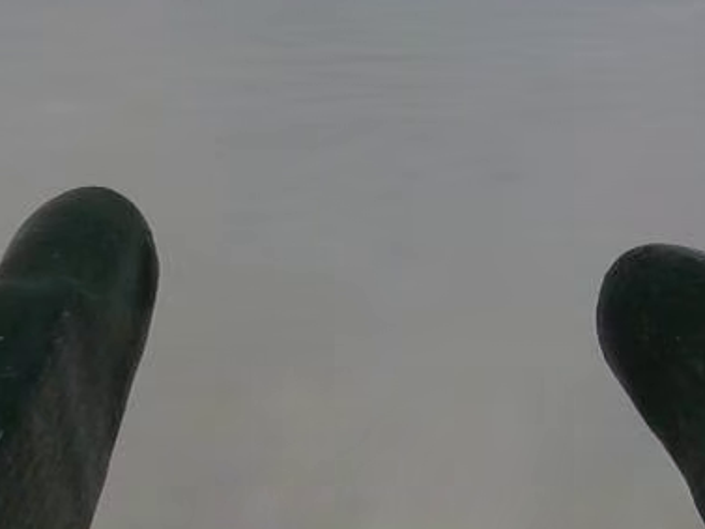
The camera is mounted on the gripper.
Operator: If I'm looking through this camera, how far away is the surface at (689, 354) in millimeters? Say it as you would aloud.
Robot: Eighty-six millimetres
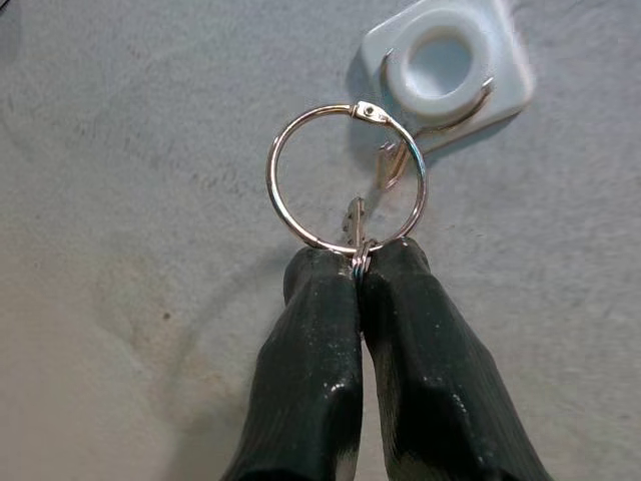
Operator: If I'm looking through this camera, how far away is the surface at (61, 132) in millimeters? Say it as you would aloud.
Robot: One hundred eighty-five millimetres
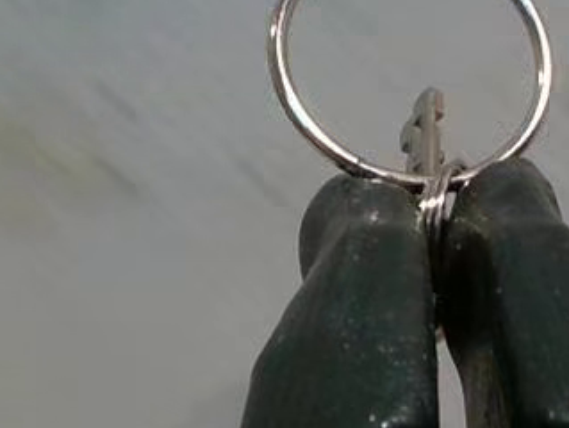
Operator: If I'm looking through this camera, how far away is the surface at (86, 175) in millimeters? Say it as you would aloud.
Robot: Two hundred fifteen millimetres
